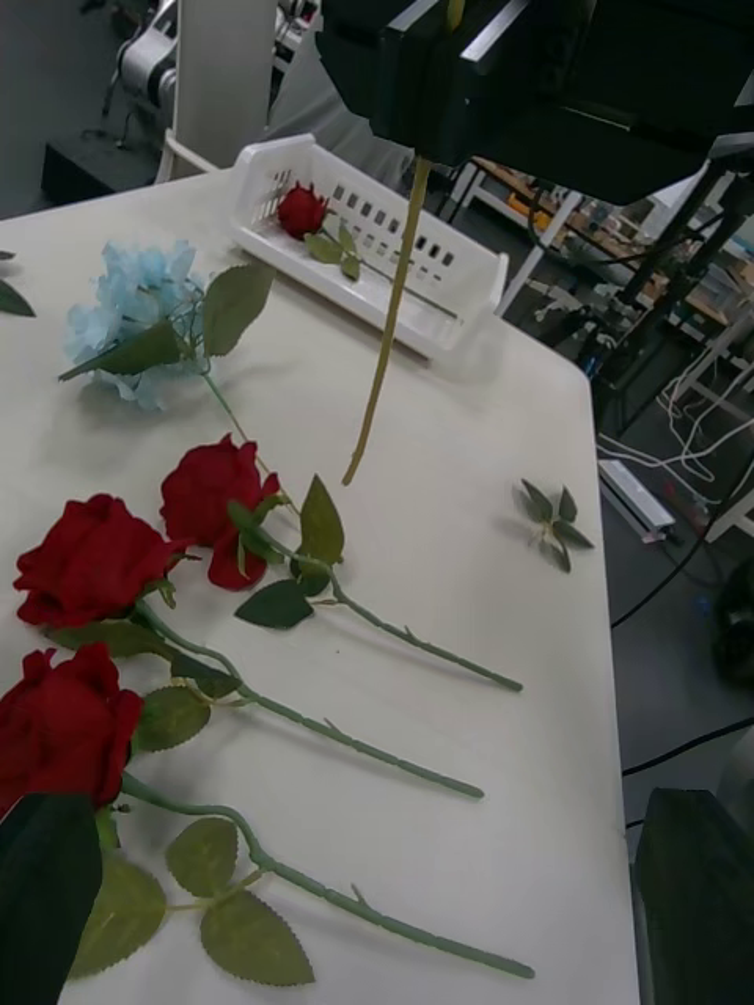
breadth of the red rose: 0.064 meters
